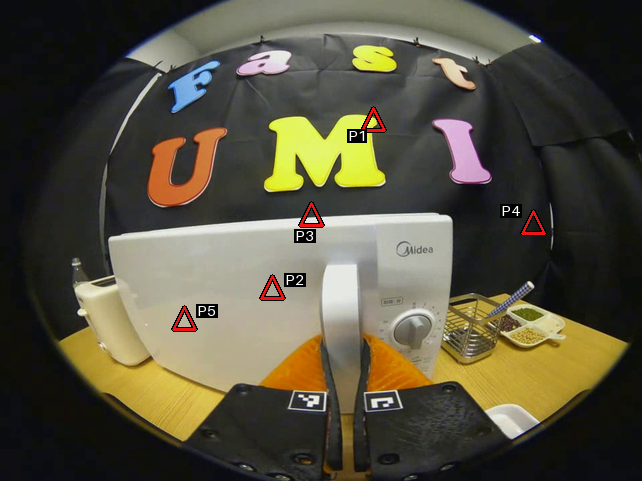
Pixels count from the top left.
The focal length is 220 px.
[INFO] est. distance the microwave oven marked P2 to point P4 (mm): 912
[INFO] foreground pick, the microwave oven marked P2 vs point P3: microwave oven marked P2
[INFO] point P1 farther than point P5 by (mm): 388
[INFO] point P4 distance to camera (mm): 503
